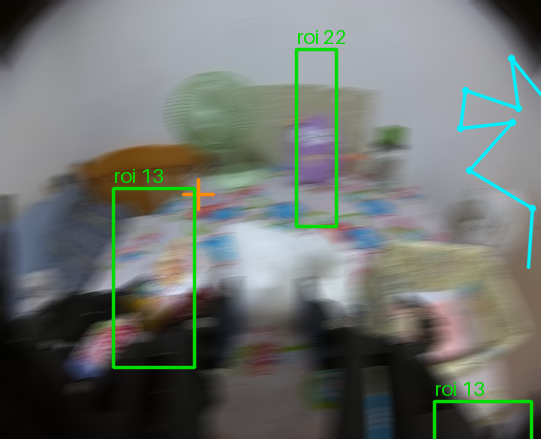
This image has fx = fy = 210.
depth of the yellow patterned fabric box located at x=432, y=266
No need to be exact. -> 8 inches
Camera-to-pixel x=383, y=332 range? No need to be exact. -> 6 inches
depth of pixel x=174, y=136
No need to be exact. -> 27 inches
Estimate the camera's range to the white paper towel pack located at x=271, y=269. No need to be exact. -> 4 inches
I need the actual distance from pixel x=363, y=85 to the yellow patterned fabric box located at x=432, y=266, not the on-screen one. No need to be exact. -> 22 inches
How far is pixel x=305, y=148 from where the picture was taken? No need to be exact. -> 21 inches
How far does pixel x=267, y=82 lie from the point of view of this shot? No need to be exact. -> 21 inches
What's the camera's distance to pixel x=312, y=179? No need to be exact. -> 22 inches
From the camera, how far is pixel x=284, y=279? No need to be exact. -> 4 inches
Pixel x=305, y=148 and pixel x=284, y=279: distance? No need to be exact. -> 20 inches
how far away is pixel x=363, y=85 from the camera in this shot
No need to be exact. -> 19 inches
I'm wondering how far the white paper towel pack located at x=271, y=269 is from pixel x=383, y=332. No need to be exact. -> 6 inches
